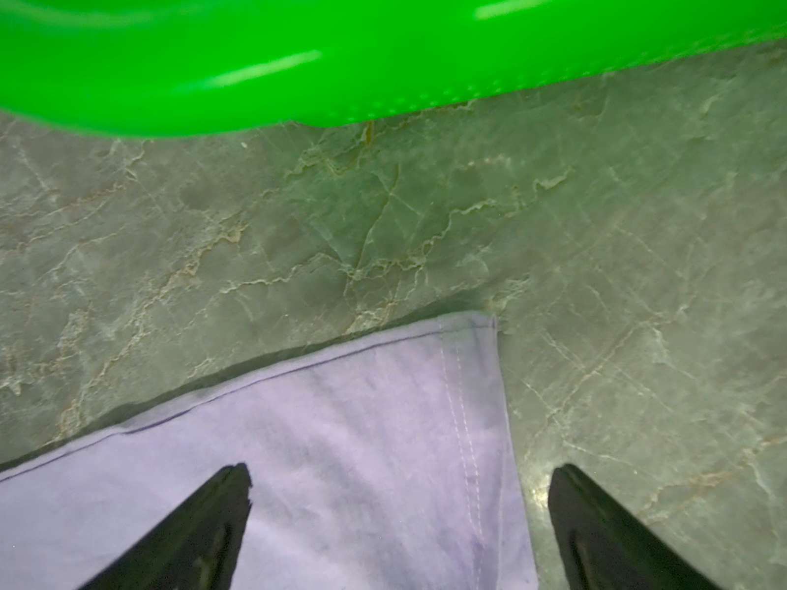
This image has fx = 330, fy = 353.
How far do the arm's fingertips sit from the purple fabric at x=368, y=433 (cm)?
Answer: 4.8 centimeters from the fingertips.
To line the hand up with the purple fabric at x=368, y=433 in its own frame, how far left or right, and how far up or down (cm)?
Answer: The gripper should go 1.4 centimeters left and 2.5 centimeters down.
